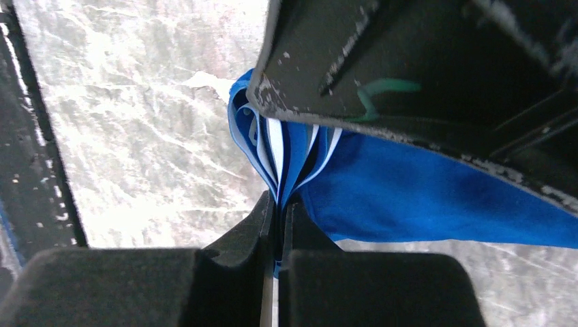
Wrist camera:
In this image, which is closer: the spot at pixel <208, 188> or the underwear at <422, 187>?

That's the underwear at <422, 187>.

Which object lies further away from the lens, the spot at pixel <297, 13> or the spot at pixel <333, 300>?

The more distant is the spot at pixel <297, 13>.

distance from camera to the spot at pixel <215, 86>?

I'd estimate 163 millimeters.

Looking at this photo, what's the depth of the spot at pixel <544, 204>?

136 millimeters from the camera.

Guess how far the spot at pixel <322, 200> is from the lens.

That's 159 millimeters.

